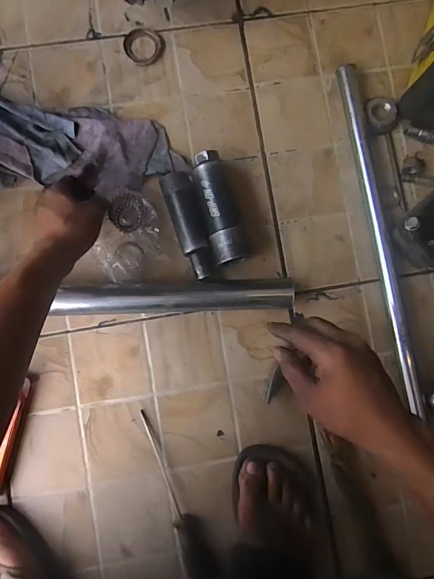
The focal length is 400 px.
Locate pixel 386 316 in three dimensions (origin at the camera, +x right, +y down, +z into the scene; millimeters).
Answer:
(230, 37, 536)

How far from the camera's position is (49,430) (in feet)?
1.686

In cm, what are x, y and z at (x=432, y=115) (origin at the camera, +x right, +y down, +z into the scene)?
(30.4, -24.6, 55.9)

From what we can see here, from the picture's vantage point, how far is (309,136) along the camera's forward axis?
56.7 centimetres

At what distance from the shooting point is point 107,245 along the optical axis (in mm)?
511

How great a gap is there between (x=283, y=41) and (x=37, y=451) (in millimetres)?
658

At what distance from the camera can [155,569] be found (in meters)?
0.515

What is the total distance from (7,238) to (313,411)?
0.445 meters

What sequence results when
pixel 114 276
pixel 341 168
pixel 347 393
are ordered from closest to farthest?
pixel 347 393
pixel 114 276
pixel 341 168

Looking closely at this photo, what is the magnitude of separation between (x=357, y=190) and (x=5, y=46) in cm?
53.0

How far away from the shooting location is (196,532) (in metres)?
0.506

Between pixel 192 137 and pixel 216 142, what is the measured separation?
0.112ft

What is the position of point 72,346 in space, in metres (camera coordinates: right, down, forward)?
(-0.192, 0.076, 0.525)

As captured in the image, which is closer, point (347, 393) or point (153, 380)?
point (347, 393)

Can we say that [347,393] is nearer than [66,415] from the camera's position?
Yes

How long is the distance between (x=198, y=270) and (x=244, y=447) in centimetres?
24.4

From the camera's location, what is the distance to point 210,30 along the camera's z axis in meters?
0.568

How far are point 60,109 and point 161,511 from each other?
0.554 meters

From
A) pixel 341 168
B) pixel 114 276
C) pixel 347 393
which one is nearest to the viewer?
pixel 347 393

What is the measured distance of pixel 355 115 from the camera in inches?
21.71

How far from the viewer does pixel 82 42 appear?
1.823 ft

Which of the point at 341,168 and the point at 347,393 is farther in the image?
the point at 341,168

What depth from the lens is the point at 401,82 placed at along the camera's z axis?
0.573 m
